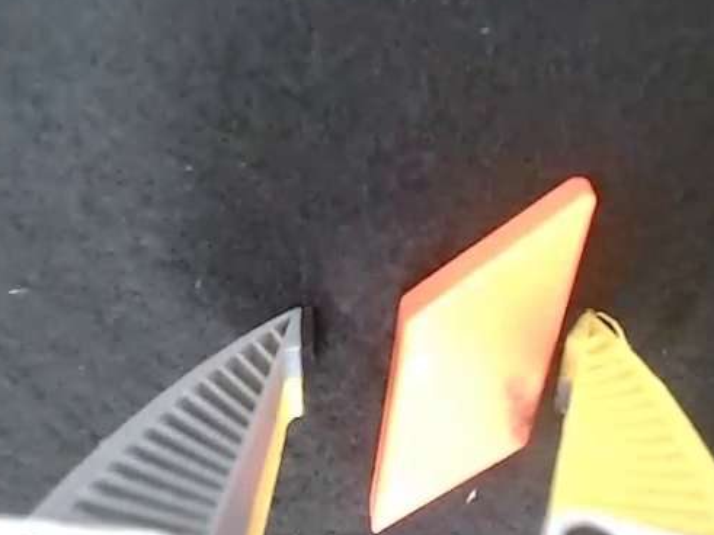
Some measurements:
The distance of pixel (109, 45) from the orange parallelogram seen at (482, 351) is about 7.6 centimetres.
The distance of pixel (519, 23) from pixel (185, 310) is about 7.2 centimetres.
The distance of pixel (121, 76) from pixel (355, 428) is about 7.6 centimetres.
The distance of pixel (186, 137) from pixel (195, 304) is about 3.1 centimetres.
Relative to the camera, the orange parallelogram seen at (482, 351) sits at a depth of 11.4 centimetres.
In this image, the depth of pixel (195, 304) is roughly 11.6 centimetres.
